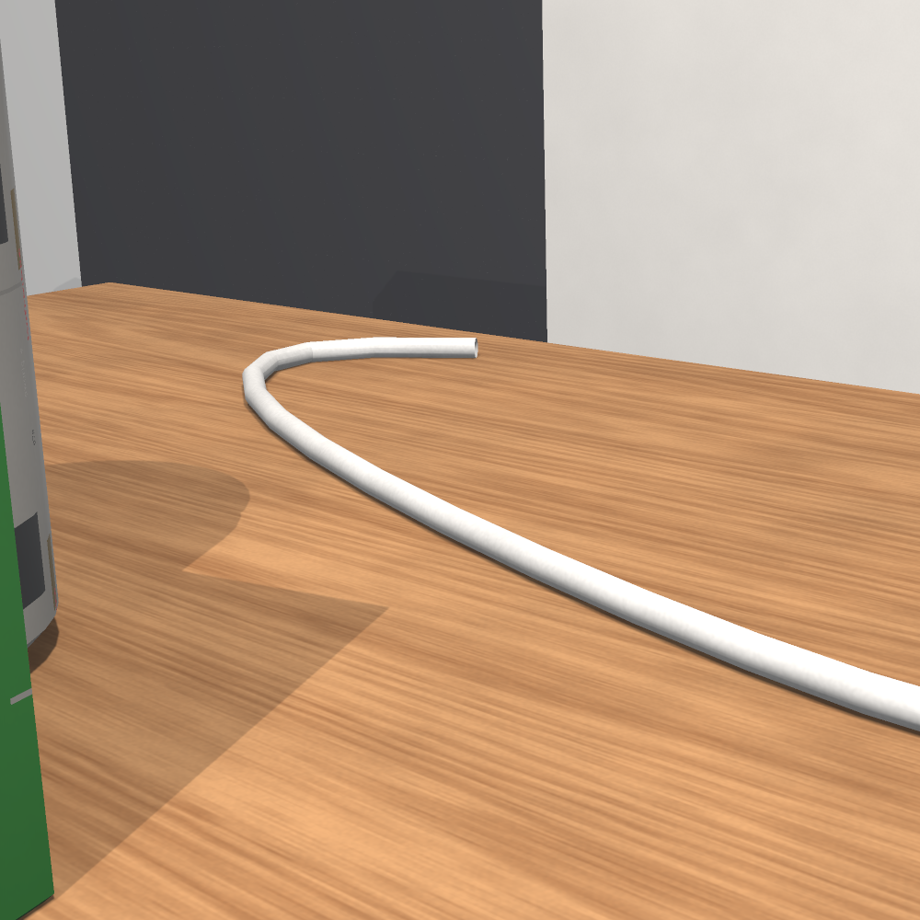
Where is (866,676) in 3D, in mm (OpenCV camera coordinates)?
(52, 28, 202)

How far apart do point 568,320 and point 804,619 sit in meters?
0.564

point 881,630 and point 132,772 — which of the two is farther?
point 881,630

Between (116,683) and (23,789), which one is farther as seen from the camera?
(116,683)

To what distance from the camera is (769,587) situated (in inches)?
9.83

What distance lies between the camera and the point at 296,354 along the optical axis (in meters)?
0.424

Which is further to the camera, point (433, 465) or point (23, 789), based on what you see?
point (433, 465)

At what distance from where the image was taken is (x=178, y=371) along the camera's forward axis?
425 millimetres

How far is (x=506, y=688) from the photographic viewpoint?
0.215 metres

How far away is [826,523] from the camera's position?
28.0 centimetres

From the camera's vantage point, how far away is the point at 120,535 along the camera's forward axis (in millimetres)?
286

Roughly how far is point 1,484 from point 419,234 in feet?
5.066

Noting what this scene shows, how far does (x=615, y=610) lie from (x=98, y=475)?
135 millimetres

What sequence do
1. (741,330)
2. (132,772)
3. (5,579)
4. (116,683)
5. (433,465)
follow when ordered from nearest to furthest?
(5,579), (132,772), (116,683), (433,465), (741,330)

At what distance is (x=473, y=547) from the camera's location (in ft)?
0.885

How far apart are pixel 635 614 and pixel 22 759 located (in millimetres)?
102

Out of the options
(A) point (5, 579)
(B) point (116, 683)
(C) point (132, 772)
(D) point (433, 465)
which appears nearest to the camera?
(A) point (5, 579)

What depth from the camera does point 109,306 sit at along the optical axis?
1.744 ft

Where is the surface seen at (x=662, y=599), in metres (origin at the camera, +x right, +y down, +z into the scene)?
(0.030, 0.020, 0.231)

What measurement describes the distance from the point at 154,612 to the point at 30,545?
0.106 feet

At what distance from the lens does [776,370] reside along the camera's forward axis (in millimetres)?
716

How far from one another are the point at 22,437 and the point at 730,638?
0.102 m

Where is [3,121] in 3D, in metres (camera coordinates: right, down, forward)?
(-0.061, -0.045, 0.211)
